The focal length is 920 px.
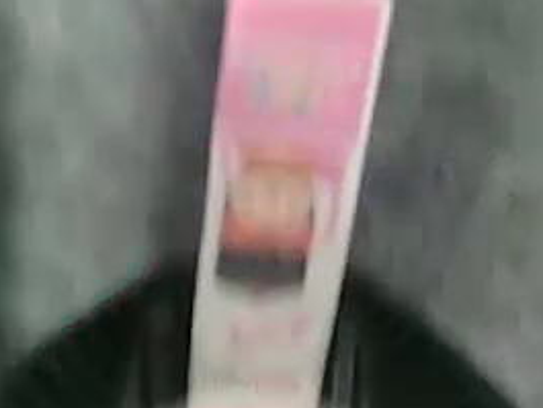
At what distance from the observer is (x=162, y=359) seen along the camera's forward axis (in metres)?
0.12

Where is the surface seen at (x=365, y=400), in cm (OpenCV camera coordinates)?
(1.1, 2.2, 10.5)

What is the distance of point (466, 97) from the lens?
0.11 metres

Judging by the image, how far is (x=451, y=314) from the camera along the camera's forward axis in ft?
0.40

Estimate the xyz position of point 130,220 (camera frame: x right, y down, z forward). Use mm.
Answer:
(-18, 2, 116)

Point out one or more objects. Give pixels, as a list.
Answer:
- small pink packet (289, 171)

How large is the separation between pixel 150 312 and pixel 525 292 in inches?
1.88

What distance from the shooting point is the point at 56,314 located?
0.12 meters

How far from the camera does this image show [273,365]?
113 millimetres

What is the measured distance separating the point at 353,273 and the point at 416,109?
2.3 cm

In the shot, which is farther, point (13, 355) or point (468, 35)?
point (13, 355)

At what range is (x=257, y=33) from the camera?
9.0cm

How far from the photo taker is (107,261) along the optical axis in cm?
11.9

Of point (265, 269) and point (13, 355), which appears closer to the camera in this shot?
point (265, 269)

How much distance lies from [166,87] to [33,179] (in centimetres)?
2.1

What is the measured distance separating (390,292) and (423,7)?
38 millimetres

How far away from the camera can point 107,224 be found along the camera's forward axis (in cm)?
11.7
